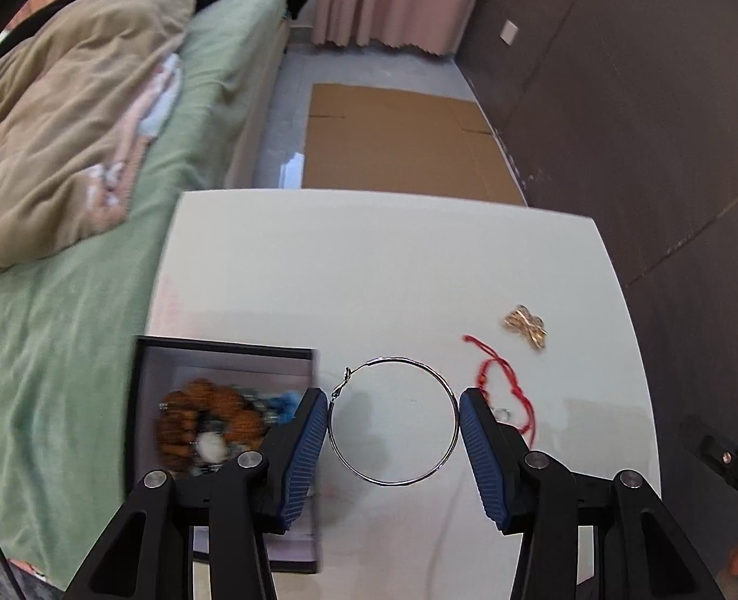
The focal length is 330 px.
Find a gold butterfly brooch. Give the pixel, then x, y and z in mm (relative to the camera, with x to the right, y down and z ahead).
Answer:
(524,326), at (124, 21, 247)

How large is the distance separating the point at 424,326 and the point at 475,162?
3.091 ft

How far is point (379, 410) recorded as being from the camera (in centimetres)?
21.1

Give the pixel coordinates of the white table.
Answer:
(389,268)

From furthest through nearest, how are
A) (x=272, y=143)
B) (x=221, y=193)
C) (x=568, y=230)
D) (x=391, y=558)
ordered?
1. (x=272, y=143)
2. (x=568, y=230)
3. (x=221, y=193)
4. (x=391, y=558)

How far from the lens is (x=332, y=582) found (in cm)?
15.4

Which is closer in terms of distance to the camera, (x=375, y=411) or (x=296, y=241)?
(x=375, y=411)

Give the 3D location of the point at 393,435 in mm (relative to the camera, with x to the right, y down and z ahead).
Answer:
(15, 88, 204)

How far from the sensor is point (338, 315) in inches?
9.24

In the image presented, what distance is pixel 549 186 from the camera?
0.830 meters

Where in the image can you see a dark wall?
(686, 95)

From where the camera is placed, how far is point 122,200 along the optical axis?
243 millimetres

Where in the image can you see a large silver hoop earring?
(445, 390)

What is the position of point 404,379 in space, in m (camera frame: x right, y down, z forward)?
(0.024, 0.054, 0.222)

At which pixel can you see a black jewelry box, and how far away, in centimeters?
(226, 354), 16.5 centimeters

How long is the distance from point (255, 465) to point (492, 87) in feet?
4.649

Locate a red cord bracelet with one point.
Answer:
[521, 397]

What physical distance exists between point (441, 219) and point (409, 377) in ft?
0.473

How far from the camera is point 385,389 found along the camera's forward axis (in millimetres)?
217

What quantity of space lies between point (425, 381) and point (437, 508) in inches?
3.52

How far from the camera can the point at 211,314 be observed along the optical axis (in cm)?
22.1

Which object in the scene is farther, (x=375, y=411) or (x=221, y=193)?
(x=221, y=193)

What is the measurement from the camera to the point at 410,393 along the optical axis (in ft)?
0.716
